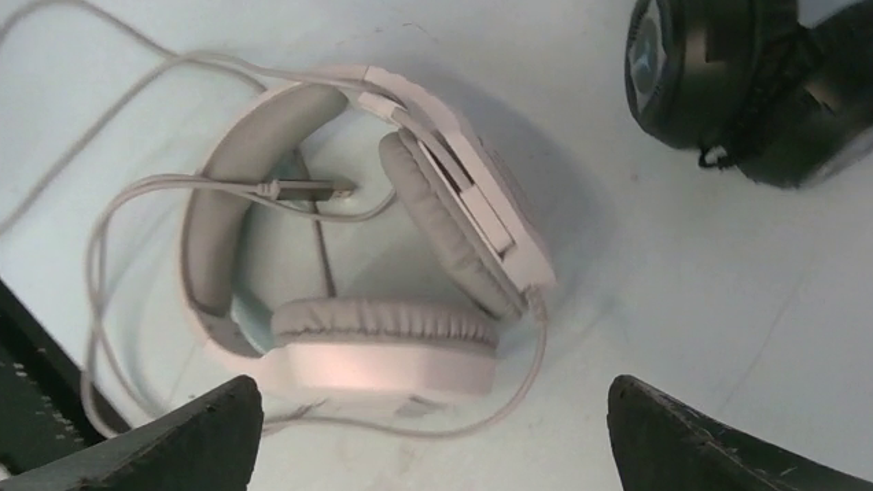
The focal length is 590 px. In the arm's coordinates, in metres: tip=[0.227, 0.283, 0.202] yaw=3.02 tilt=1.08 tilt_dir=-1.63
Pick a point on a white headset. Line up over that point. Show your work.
White headset: pixel (394, 353)
Spot straight below the gripper: (473, 411)
Error right in the image ≈ -0.028 m
Error up in the image ≈ 0.022 m
Image right, in the arm's axes = (cos(yaw), sin(yaw)) = (cos(3.02), sin(3.02)) = (-0.993, 0.121)
Image up, in the arm's axes = (-sin(yaw), cos(yaw)) = (-0.121, -0.993)
Move = error right × image right + error up × image up = -0.028 × (-0.993, 0.121) + 0.022 × (-0.121, -0.993) = (0.025, -0.025) m
Target = tip + move = (0.227, 0.283) + (0.025, -0.025) = (0.252, 0.258) m
Length of the move = √(0.025² + (-0.025)²) = 0.035 m
Lined up before the move (within 0.02 m)? 0.035 ≥ 0.02, so no
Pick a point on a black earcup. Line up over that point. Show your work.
Black earcup: pixel (855, 81)
Spot straight below the gripper: (473, 411)
Error right in the image ≈ 0.177 m
Error up in the image ≈ 0.140 m
Image right, in the arm's axes = (cos(yaw), sin(yaw)) = (cos(3.02), sin(3.02)) = (-0.993, 0.121)
Image up, in the arm's axes = (-sin(yaw), cos(yaw)) = (-0.121, -0.993)
Move = error right × image right + error up × image up = 0.177 × (-0.993, 0.121) + 0.140 × (-0.121, -0.993) = (-0.193, -0.118) m
Target = tip + move = (0.227, 0.283) + (-0.193, -0.118) = (0.034, 0.165) m
Length of the move = √((-0.193)² + (-0.118)²) = 0.226 m
Lined up before the move (within 0.02 m)? 0.226 ≥ 0.02, so no
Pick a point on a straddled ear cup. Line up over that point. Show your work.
Straddled ear cup: pixel (467, 261)
Spot straight below the gripper: (473, 411)
Error right in the image ≈ 0.003 m
Error up in the image ≈ 0.065 m
Image right, in the arm's axes = (cos(yaw), sin(yaw)) = (cos(3.02), sin(3.02)) = (-0.993, 0.121)
Image up, in the arm's axes = (-sin(yaw), cos(yaw)) = (-0.121, -0.993)
Move = error right × image right + error up × image up = 0.003 × (-0.993, 0.121) + 0.065 × (-0.121, -0.993) = (-0.011, -0.064) m
Target = tip + move = (0.227, 0.283) + (-0.011, -0.064) = (0.216, 0.219) m
Length of the move = √((-0.011)² + (-0.064)²) = 0.065 m
Lined up before the move (within 0.02 m)? 0.065 ≥ 0.02, so no
